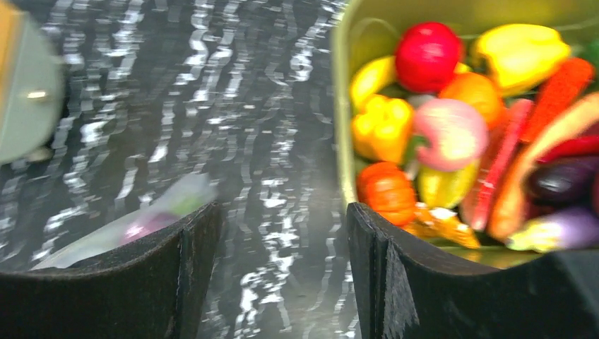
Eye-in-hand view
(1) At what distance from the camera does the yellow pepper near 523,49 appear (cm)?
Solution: 33.1 centimetres
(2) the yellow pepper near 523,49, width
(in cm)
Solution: 8.4 centimetres
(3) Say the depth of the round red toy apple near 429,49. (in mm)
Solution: 309 millimetres
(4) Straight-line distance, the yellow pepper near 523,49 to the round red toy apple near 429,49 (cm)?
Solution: 11.5 centimetres
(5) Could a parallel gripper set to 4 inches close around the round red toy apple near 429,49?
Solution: yes
